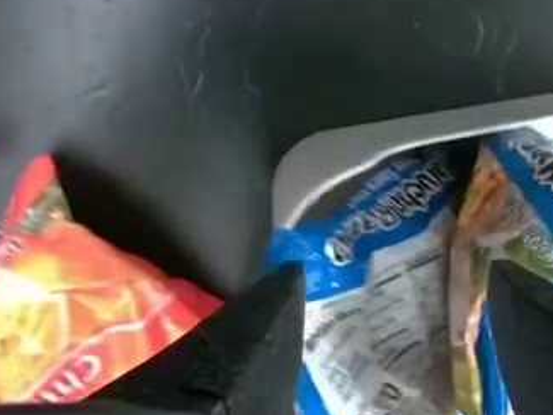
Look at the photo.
Need depth of pixel <523, 409> from the camera. Tell me briefly.
The depth is 3.5 in.

From where this photo was taken, how far away is pixel <288, 46>? Tell me briefly.
Approximately 8.0 in.

What is the distance between pixel <414, 245> and pixel <290, 221>, measured point to point? Tell me briefly.
It comes to 1.3 in.

